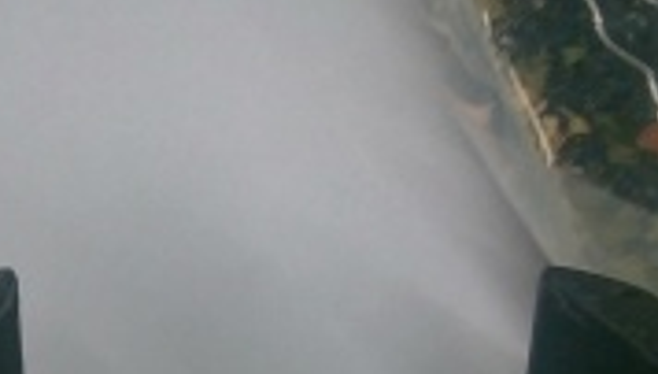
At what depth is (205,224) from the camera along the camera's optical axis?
0.149 m

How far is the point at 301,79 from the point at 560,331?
0.317 feet

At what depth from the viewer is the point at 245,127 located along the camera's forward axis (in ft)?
0.542

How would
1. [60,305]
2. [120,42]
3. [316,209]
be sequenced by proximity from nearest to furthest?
1. [60,305]
2. [316,209]
3. [120,42]

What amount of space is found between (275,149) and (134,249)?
0.036 meters

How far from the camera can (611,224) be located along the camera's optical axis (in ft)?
0.453

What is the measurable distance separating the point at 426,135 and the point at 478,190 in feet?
0.054

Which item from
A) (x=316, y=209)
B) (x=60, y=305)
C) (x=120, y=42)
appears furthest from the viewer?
(x=120, y=42)

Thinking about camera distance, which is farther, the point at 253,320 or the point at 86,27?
the point at 86,27

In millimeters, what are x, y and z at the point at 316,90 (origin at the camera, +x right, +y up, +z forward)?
(-3, 20, 175)

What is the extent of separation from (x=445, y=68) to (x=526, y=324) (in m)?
0.063

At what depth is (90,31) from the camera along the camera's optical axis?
0.177m

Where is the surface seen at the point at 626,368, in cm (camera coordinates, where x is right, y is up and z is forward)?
(2.9, -1.8, 8.3)

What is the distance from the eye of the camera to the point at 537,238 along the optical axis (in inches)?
6.03

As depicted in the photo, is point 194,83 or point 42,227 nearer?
point 42,227

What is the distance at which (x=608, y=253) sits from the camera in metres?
0.136

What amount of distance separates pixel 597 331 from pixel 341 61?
0.106 m

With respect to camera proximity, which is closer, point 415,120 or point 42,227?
point 42,227

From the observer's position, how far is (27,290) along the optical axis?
0.440 ft

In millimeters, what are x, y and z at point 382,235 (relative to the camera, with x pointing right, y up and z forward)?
(9, -9, 153)

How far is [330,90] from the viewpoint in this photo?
0.575 feet

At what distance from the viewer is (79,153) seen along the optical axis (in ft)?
0.509
